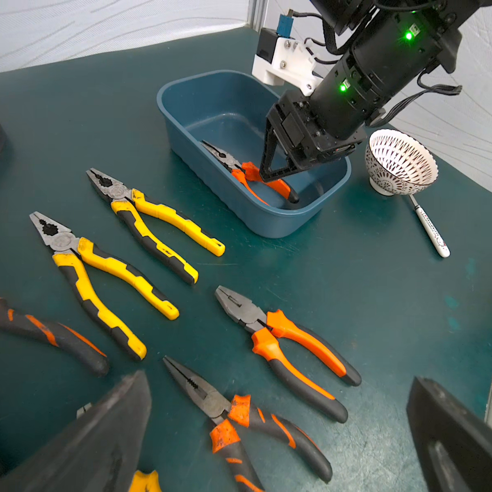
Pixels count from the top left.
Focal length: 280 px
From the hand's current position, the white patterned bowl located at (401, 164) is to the right.
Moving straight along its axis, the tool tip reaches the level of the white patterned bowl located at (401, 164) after 39.7 cm.
